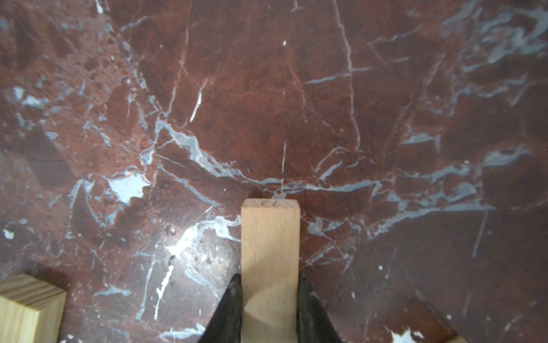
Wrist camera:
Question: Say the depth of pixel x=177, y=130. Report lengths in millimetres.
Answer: 94 millimetres

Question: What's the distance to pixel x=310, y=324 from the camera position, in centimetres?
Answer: 6 centimetres

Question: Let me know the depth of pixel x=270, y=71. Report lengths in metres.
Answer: 0.09 metres

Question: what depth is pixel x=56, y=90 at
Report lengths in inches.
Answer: 4 inches

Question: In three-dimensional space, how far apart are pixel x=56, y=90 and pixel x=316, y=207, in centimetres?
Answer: 14 centimetres

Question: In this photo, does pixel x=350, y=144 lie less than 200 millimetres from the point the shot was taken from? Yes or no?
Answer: Yes

